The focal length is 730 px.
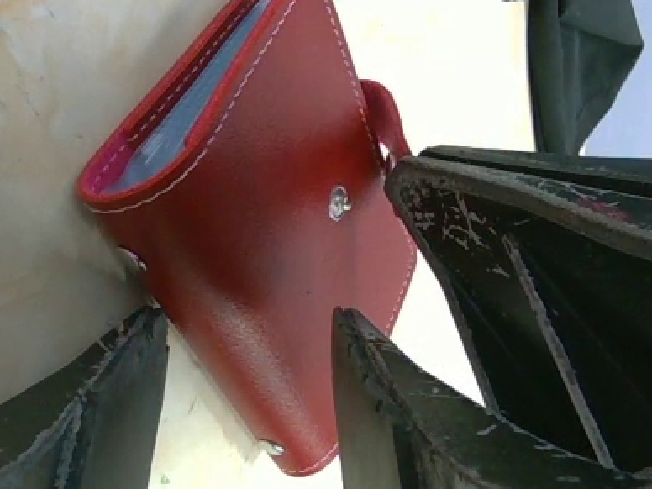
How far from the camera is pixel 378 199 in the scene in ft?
0.63

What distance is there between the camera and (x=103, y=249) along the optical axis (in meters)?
0.14

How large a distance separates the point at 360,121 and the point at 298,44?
0.04 m

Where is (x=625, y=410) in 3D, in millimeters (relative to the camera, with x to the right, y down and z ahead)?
(51, 29, 133)

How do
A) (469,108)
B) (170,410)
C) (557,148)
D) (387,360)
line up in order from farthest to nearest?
1. (557,148)
2. (469,108)
3. (170,410)
4. (387,360)

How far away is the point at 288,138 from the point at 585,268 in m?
0.06

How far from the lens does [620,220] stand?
0.405 feet

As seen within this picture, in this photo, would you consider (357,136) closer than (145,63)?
No

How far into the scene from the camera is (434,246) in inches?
6.56

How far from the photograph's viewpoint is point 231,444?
185mm

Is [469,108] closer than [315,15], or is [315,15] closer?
[315,15]

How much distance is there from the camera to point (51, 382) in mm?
98

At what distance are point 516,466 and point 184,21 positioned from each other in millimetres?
110

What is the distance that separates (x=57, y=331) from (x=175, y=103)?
0.05m

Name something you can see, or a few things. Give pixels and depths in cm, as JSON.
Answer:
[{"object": "dark red card holder", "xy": [269, 197], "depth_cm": 14.5}]

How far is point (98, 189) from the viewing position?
12.5 cm

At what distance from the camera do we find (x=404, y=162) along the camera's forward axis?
16.7cm

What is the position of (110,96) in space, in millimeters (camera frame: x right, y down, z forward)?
(-41, -28, 132)
